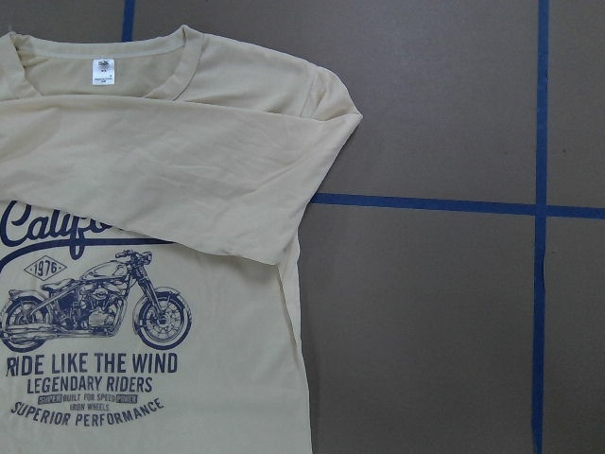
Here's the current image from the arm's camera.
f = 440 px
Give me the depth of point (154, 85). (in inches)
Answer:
16.3in
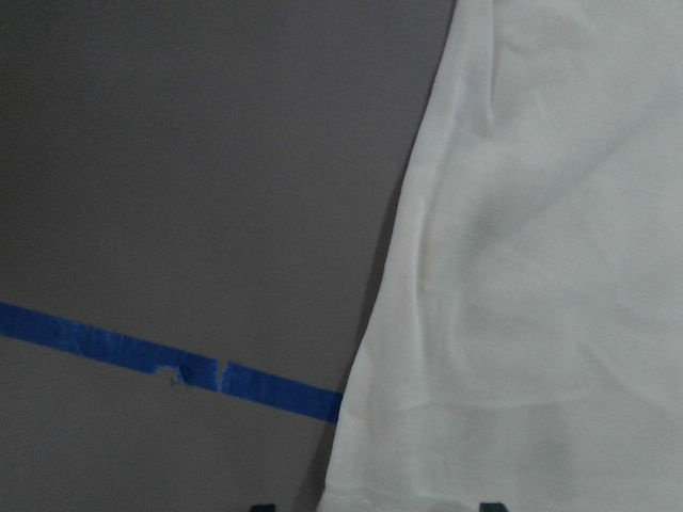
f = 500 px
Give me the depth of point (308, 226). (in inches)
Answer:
6.2in
